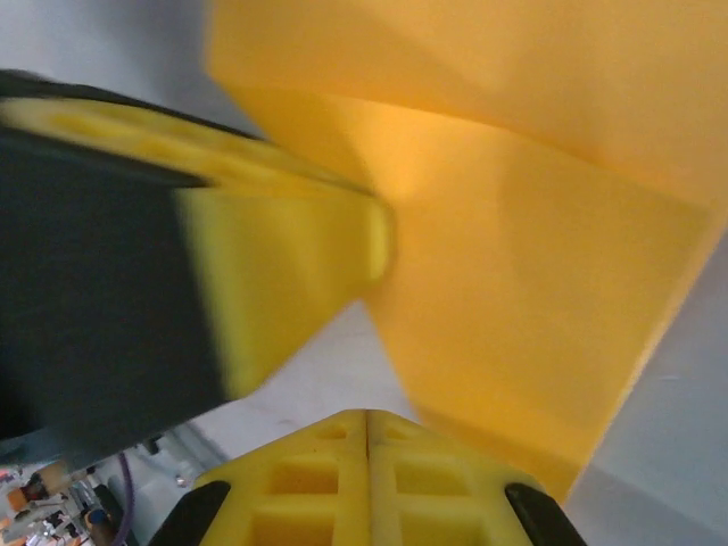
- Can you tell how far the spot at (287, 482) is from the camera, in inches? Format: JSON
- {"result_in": 2.9}
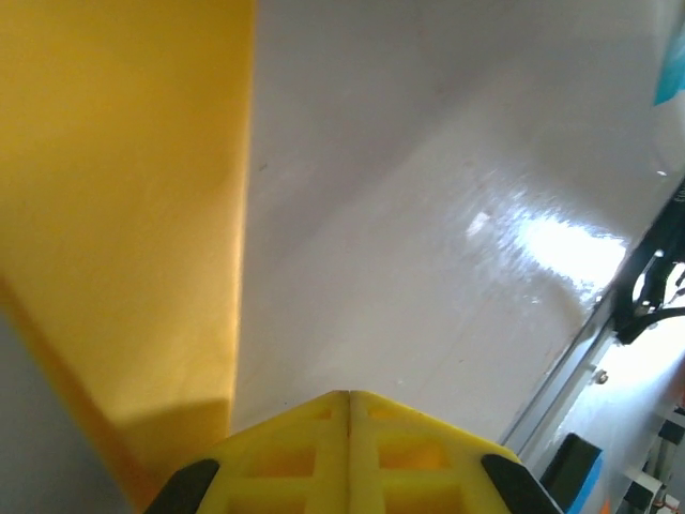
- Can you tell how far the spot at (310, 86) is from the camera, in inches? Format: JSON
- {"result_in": 3.1}
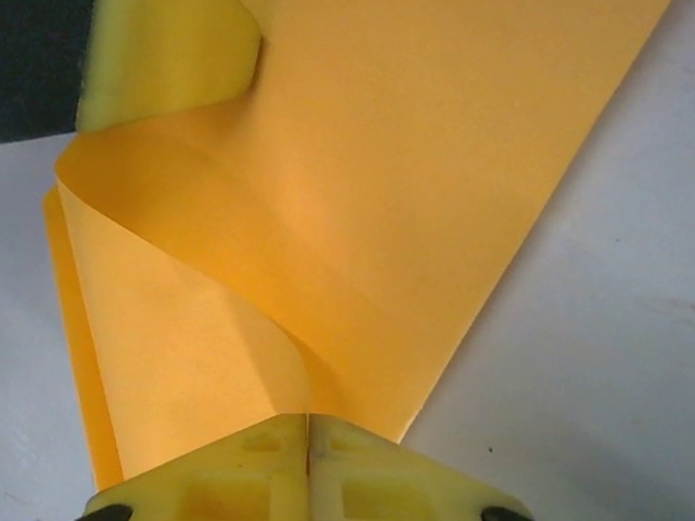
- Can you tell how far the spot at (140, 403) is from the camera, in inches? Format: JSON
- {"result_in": 5.7}
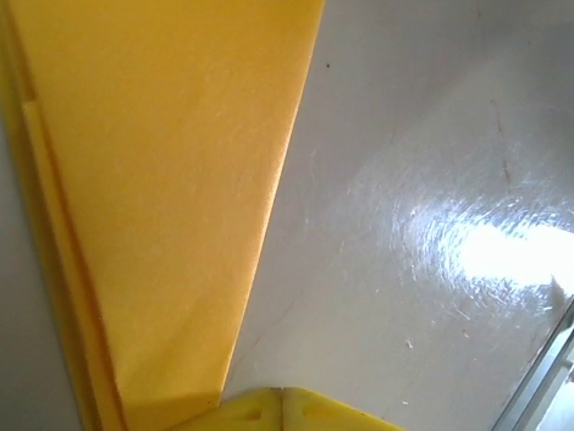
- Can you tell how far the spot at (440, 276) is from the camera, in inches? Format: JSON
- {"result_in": 5.2}
